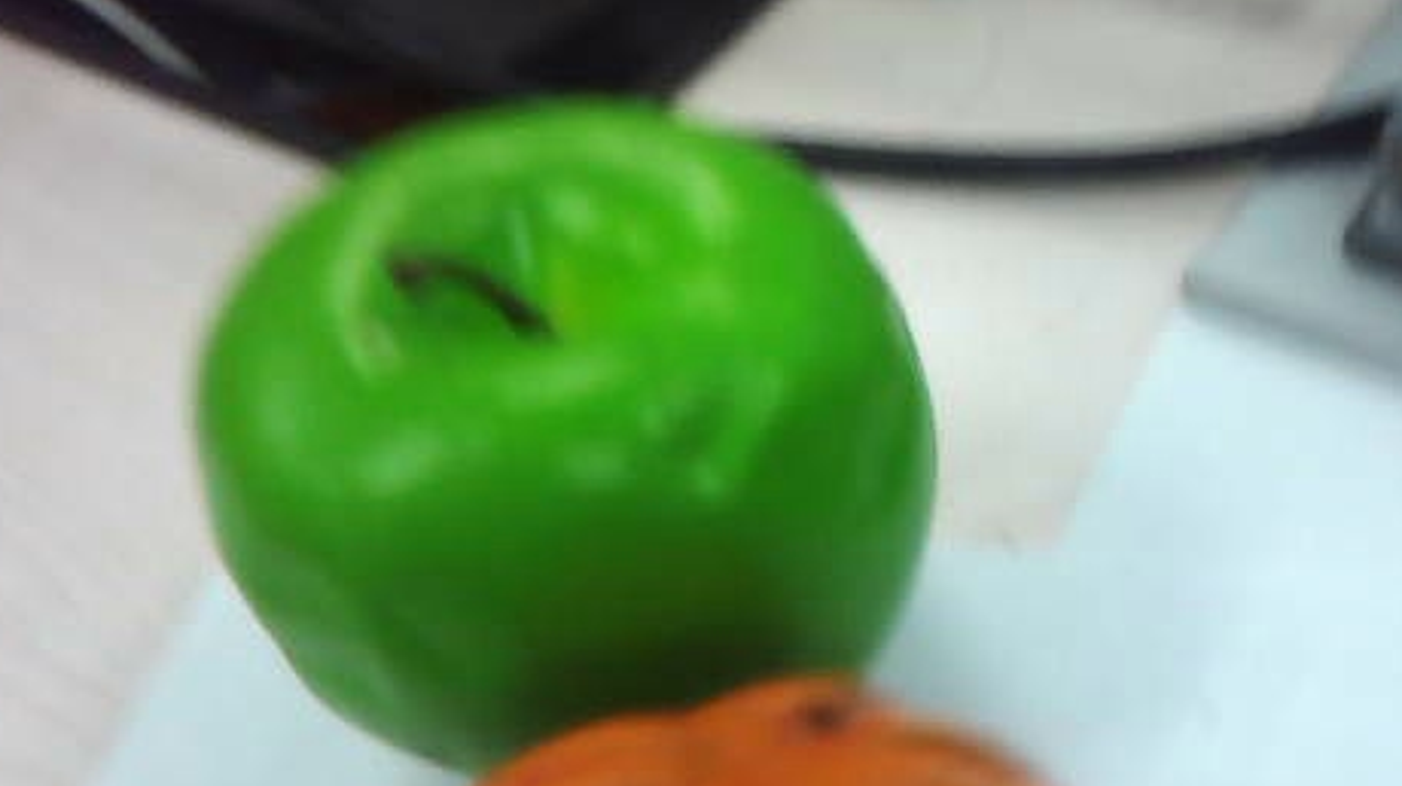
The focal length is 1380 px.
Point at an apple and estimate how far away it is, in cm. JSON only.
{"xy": [565, 418], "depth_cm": 13.3}
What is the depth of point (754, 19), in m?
0.28
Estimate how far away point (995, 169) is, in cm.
24.8
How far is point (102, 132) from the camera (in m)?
0.29
